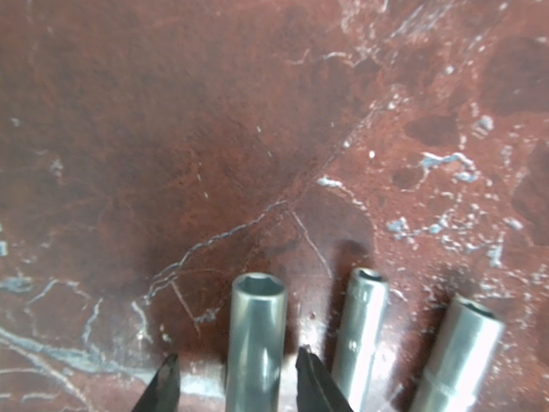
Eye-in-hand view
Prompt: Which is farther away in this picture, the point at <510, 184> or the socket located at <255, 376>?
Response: That would be the point at <510, 184>.

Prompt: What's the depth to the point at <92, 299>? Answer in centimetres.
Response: 9.0 cm from the camera.

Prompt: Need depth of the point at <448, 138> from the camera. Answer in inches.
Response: That's 4.0 in.

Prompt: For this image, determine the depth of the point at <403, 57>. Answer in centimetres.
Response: 9.4 cm, roughly.

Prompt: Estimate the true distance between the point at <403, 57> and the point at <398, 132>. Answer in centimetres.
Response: approx 2.1 cm

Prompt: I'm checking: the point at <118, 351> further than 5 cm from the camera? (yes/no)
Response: yes

